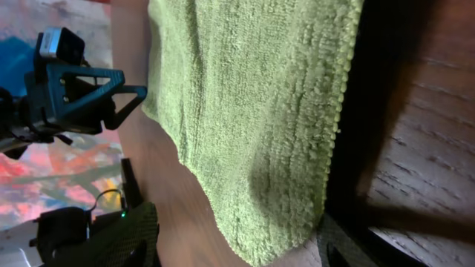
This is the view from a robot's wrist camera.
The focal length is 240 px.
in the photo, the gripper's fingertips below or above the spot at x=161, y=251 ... above
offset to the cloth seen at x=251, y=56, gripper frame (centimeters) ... 0.8 to the right, then 5.5 up, then 5.6 forward
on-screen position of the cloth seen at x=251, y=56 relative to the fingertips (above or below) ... above
